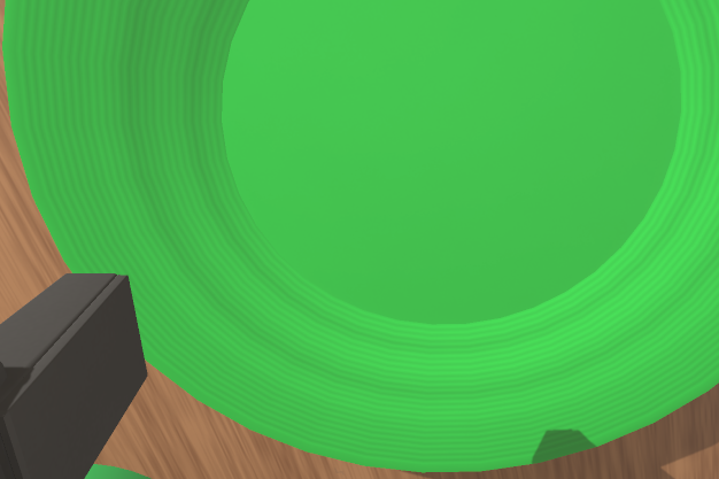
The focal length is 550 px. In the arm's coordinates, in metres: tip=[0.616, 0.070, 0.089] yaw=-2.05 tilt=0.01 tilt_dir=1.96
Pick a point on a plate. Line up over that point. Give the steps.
Plate: pixel (425, 138)
Spot straight below the gripper: (424, 175)
Gap right in the image ≈ 0.000 m
Gap up in the image ≈ 0.013 m
Image right, in the arm's axes = (cos(yaw), sin(yaw)) = (cos(-2.05), sin(-2.05)) = (-0.461, -0.887)
Image up, in the arm's axes = (-sin(yaw), cos(yaw)) = (0.887, -0.461)
Move = gap right × image right + gap up × image up = 0.000 × (-0.461, -0.887) + 0.013 × (0.887, -0.461) = (0.012, -0.006) m
Target = tip + move = (0.616, 0.070) + (0.012, -0.006) = (0.628, 0.064) m
Distance to move = √(0.012² + (-0.006)²) = 0.013 m
Already lined up (within 0.02 m)? 0.013 < 0.02, so yes
